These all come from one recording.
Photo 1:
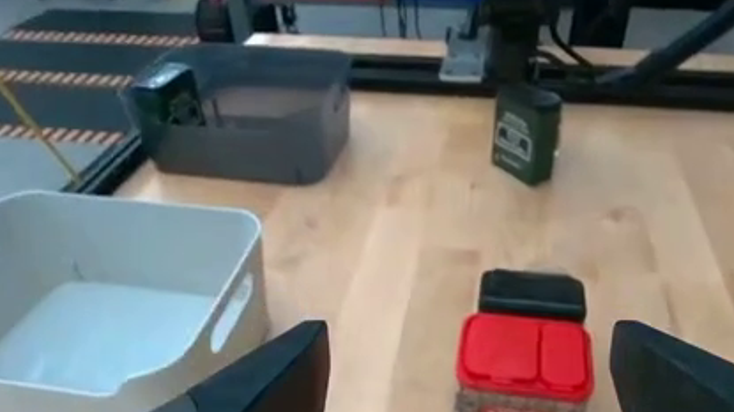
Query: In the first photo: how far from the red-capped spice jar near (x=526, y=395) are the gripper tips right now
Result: Distance from the claw tips to the red-capped spice jar near (x=526, y=395) is estimated at 17.1cm.
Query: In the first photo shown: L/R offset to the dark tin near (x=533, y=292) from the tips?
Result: In the left-right direction, the dark tin near (x=533, y=292) is displaced from the claw by 5.3cm to the right.
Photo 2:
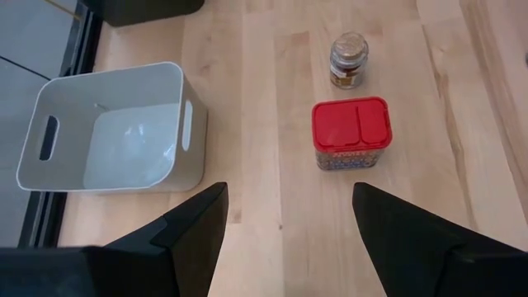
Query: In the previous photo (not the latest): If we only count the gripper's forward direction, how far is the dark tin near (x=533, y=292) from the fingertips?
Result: The axial distance from the jaws to the dark tin near (x=533, y=292) is 18.8cm.
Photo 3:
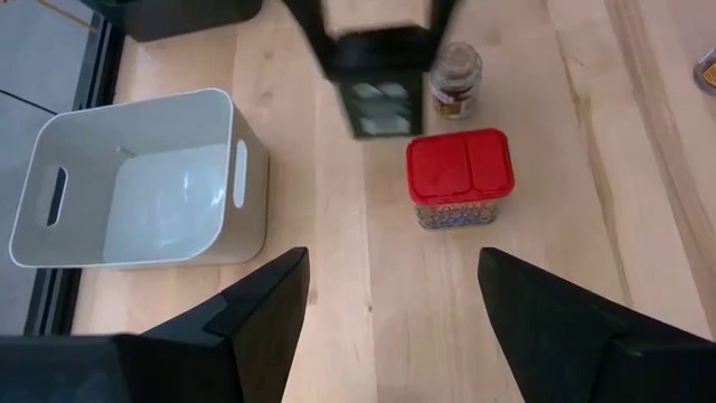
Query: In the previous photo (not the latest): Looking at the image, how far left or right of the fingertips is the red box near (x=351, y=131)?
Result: The off-center distance of the red box near (x=351, y=131) from the gripper centerline is 6.2cm to the right.
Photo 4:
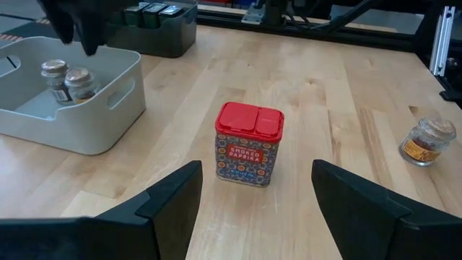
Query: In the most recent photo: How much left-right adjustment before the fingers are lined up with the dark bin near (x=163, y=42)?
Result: Laterally, the dark bin near (x=163, y=42) lies away from the gripper tips by 15.1cm to the left.
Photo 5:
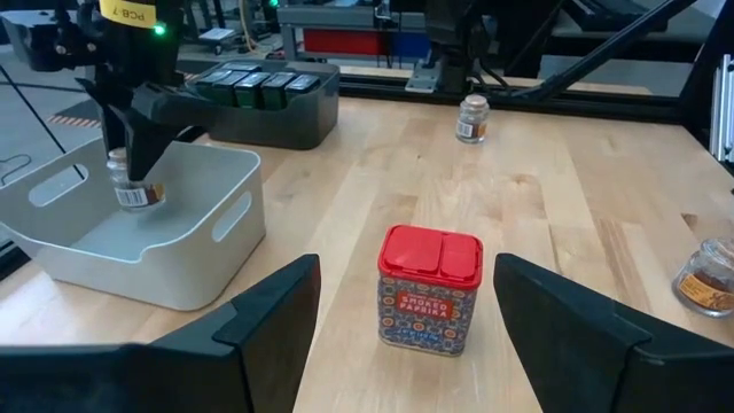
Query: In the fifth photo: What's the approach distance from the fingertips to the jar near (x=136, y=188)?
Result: The axial distance from the jaws to the jar near (x=136, y=188) is 24.1cm.
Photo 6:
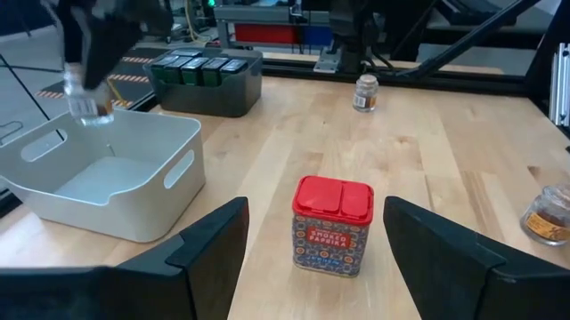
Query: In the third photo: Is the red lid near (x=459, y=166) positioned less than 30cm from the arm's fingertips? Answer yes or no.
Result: yes
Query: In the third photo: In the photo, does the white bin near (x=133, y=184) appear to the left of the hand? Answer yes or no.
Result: yes
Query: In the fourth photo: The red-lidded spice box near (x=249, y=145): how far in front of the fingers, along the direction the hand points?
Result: For the fingertips to be even with the red-lidded spice box near (x=249, y=145), the arm must advance 11.4cm.
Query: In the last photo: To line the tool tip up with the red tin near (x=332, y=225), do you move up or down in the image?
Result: To line up on the red tin near (x=332, y=225), the camera view shows the gripper should go down.
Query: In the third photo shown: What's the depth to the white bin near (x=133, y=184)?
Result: The range from the camera to the white bin near (x=133, y=184) is 38.0cm.
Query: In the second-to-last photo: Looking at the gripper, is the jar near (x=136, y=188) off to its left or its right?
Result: The side of the gripper that the jar near (x=136, y=188) is on is the left.
